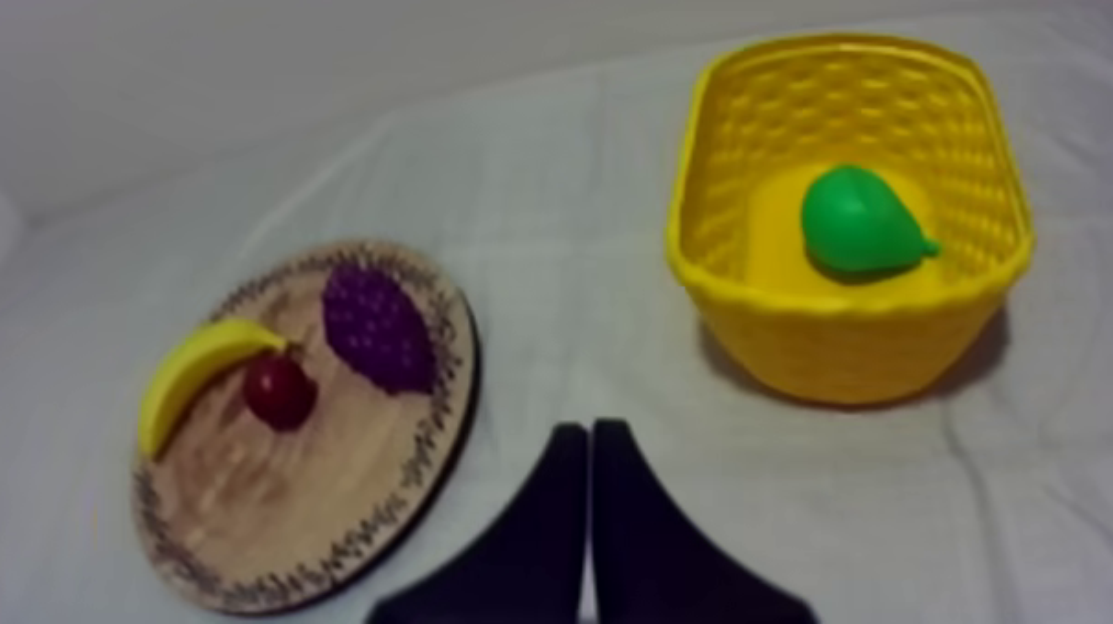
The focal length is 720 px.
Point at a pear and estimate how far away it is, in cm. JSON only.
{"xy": [864, 221], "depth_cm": 40.0}
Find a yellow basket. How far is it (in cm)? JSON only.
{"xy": [845, 353], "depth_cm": 31.7}
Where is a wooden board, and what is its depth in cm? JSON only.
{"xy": [258, 487], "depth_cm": 42.2}
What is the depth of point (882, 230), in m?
0.400
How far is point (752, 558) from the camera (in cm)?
33.1
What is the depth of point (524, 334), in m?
0.456
